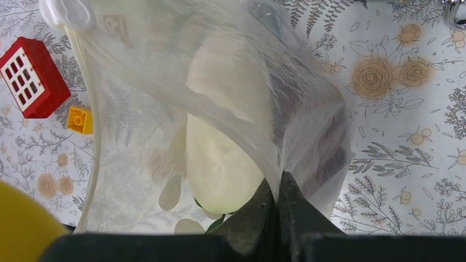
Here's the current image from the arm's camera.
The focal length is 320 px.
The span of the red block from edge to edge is 7 cm.
